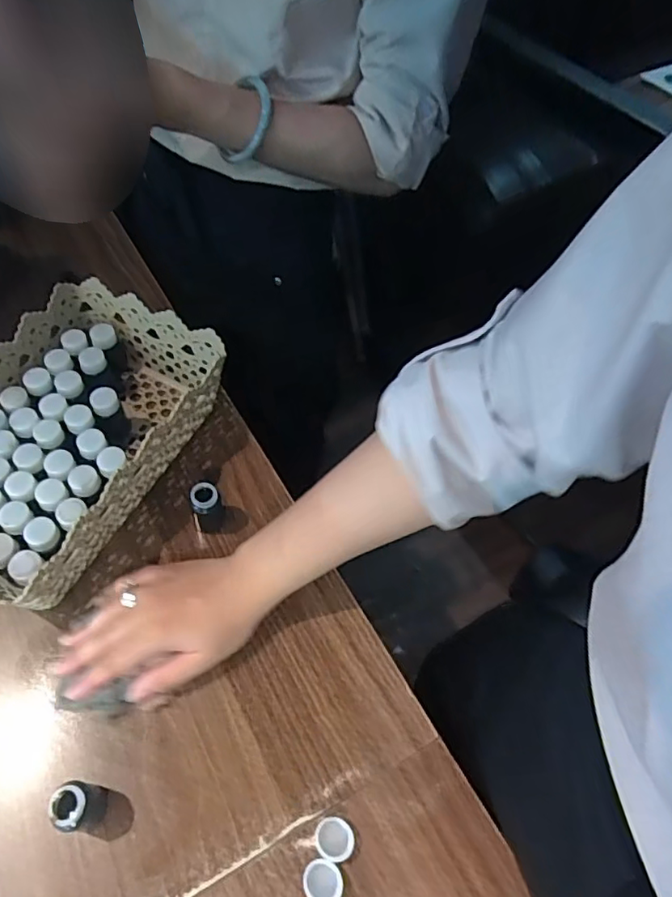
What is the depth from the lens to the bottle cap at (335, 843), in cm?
39.5
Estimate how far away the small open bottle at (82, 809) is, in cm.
38.5
